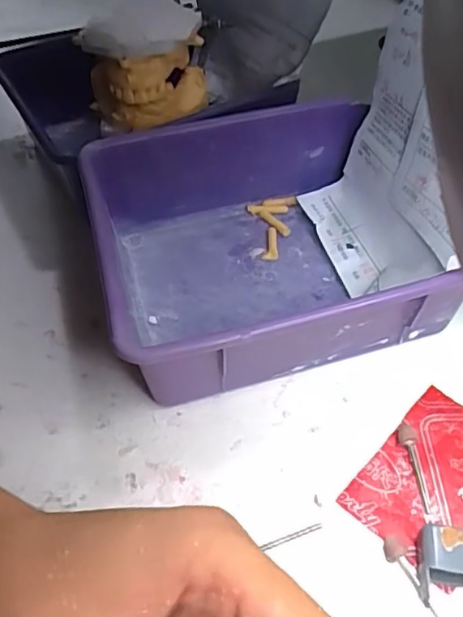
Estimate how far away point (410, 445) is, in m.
0.28
